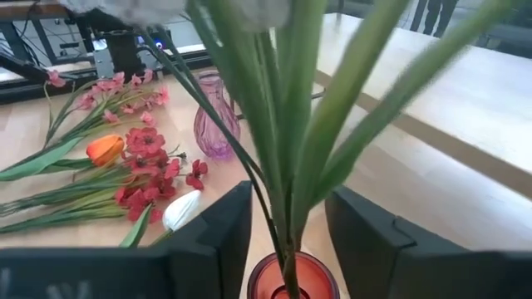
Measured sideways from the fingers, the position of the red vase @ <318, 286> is 1.5cm right.
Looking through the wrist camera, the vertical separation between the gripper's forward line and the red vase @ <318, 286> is 5.2cm down.
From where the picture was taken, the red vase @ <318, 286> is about 12.8cm away.
